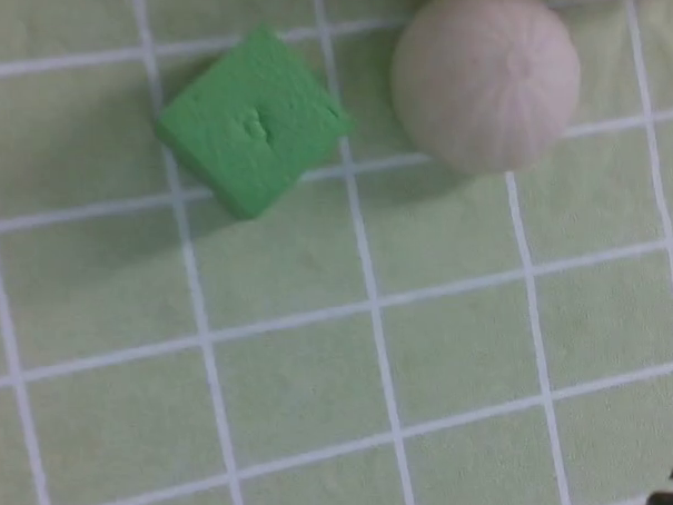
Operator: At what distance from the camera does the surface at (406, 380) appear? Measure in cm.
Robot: 28.9 centimeters.
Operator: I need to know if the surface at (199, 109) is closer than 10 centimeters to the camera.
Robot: Nope.
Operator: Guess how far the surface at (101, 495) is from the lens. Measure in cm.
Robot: 27.3 centimeters.
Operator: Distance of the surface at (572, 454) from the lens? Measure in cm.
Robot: 29.9 centimeters.
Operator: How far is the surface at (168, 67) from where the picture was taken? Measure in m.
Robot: 0.280 meters.
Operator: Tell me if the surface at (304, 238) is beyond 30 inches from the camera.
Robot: Nope.
